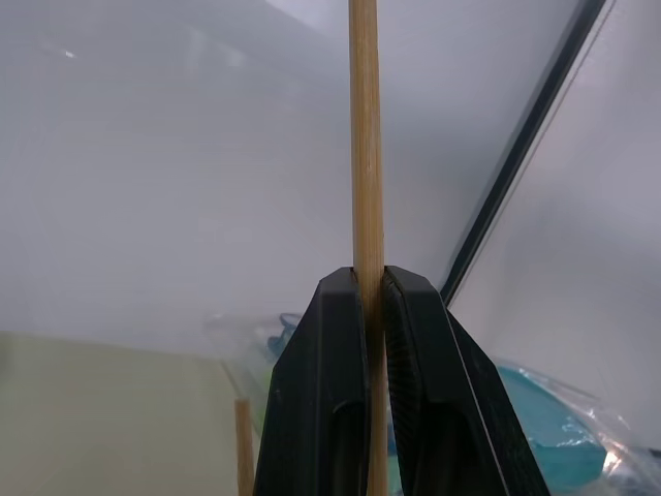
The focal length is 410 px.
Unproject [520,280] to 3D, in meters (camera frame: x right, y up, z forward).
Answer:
(0.390, -0.065, 0.840)

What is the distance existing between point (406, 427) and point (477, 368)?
0.01m

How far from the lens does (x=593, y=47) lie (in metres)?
0.74

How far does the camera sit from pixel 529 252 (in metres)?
0.82

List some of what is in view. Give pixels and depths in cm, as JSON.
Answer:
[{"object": "wooden chopsticks", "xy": [366, 154], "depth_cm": 9.4}]

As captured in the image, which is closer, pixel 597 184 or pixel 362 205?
pixel 362 205

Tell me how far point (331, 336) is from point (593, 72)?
2.963 ft

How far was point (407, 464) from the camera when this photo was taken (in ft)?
0.22

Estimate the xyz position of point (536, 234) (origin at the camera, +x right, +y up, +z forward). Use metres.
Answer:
(0.410, 0.030, 0.812)

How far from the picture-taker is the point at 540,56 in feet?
2.43

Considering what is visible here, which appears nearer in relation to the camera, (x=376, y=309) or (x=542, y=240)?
(x=376, y=309)

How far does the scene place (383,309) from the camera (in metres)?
0.09

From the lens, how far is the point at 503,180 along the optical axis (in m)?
0.79

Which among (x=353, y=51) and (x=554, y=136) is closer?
(x=353, y=51)

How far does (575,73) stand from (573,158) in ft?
0.51

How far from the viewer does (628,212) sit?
2.751ft

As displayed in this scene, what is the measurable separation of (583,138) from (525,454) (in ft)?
2.89

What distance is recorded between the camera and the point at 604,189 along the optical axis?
80.9 centimetres
